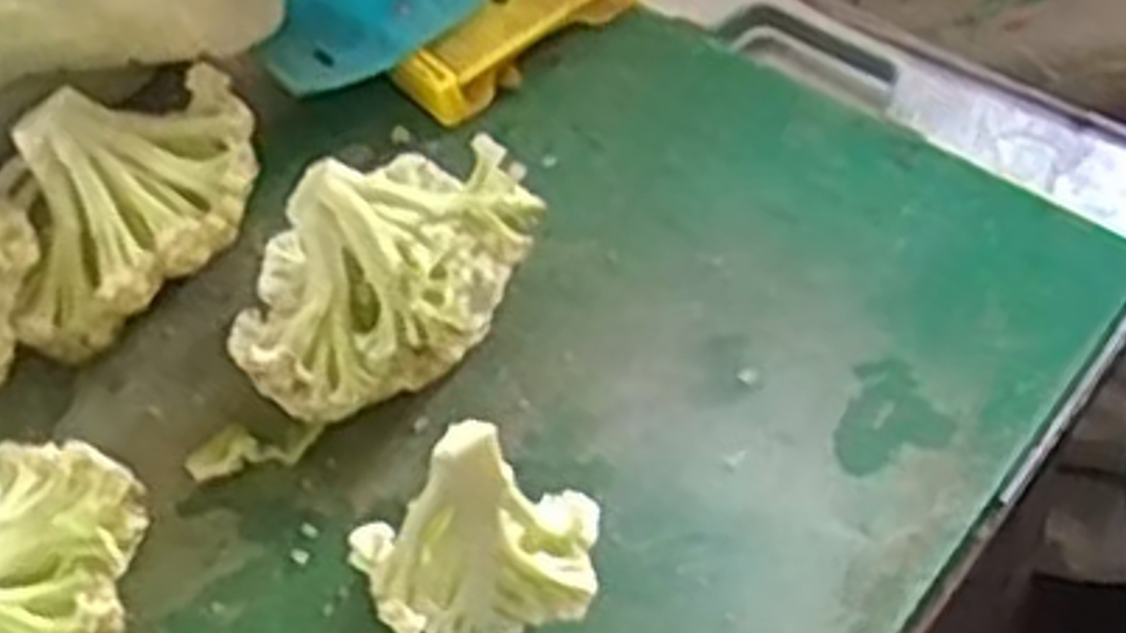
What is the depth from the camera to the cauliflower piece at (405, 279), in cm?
56.8
